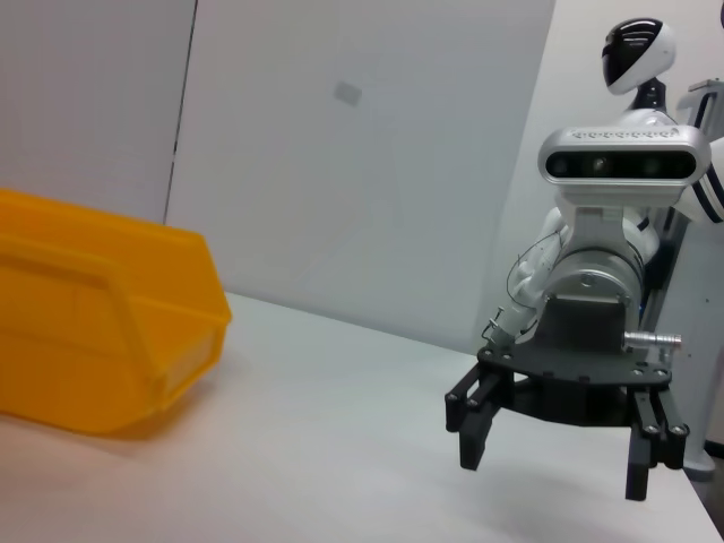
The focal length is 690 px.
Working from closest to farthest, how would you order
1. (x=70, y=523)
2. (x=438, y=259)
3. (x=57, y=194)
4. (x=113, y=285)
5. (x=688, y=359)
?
(x=70, y=523) → (x=113, y=285) → (x=57, y=194) → (x=438, y=259) → (x=688, y=359)

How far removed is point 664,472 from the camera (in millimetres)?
585

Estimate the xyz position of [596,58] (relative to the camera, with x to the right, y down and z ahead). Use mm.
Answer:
(819, -733, 2356)

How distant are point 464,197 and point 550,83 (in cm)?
179.7

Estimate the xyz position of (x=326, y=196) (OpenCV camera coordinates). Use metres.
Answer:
(-0.034, -0.093, 0.820)

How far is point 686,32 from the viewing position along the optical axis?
7.055ft

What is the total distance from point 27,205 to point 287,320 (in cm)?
32.1

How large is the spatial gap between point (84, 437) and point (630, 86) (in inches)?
73.91

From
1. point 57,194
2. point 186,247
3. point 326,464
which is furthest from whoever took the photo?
point 57,194

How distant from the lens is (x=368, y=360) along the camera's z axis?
708mm

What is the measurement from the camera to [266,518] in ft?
1.304

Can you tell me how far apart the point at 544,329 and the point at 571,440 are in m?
0.248

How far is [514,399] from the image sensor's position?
0.399m

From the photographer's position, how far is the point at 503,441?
1.888ft

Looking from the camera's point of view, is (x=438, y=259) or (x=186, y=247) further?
(x=438, y=259)

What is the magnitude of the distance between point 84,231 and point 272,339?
23.4 centimetres

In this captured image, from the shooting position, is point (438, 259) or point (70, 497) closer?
point (70, 497)

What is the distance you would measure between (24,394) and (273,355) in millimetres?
260

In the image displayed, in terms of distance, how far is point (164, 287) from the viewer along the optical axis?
544 millimetres

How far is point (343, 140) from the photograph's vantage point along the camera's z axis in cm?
80.4

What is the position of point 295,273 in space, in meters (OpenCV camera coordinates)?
(-0.072, -0.001, 0.845)

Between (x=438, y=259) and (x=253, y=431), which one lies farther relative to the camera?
(x=438, y=259)

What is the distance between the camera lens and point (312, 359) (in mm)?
678
